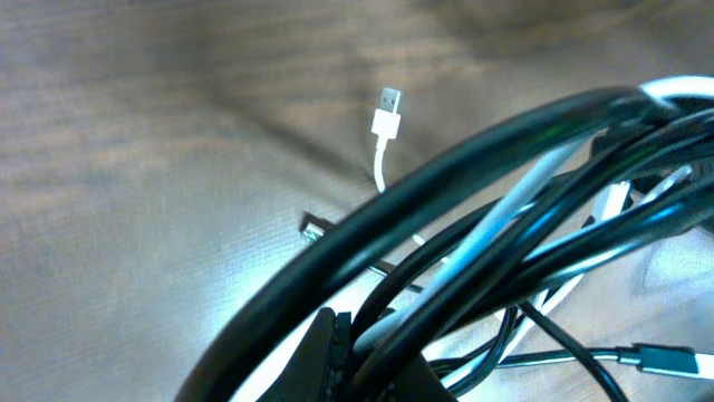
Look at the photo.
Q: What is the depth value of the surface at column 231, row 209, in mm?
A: 225 millimetres.
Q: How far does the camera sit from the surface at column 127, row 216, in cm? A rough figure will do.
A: 21 centimetres.
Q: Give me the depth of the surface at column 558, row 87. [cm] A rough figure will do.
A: 28 centimetres.
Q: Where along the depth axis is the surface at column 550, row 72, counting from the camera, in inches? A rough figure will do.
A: 11 inches.
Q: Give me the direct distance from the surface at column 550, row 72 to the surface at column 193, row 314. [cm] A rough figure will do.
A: 31 centimetres.
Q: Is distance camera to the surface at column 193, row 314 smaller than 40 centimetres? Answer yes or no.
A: Yes.
